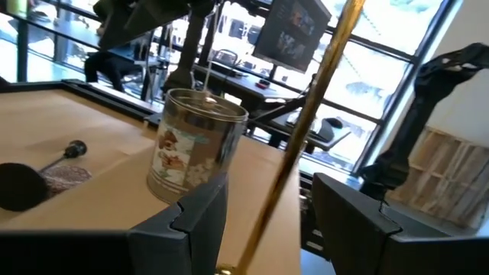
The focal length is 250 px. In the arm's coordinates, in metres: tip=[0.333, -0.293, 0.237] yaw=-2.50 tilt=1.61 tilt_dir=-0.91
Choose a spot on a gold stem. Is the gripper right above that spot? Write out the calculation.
Gold stem: pixel (308, 114)
Spot straight below the gripper: (269, 183)
Error right in the image ≈ 0.002 m
Error up in the image ≈ 0.003 m
Image right, in the arm's axes = (cos(yaw), sin(yaw)) = (cos(-2.50), sin(-2.50)) = (-0.801, -0.598)
Image up, in the arm's axes = (-sin(yaw), cos(yaw)) = (0.598, -0.801)
Move = error right × image right + error up × image up = 0.002 × (-0.801, -0.598) + 0.003 × (0.598, -0.801) = (0.000, -0.004) m
Goal = tip + move = (0.333, -0.293) + (0.000, -0.004) = (0.333, -0.297) m
Length of the move = √(0.000² + (-0.004)²) = 0.004 m
Lined up (within 0.02 m)? 0.004 < 0.02, so yes
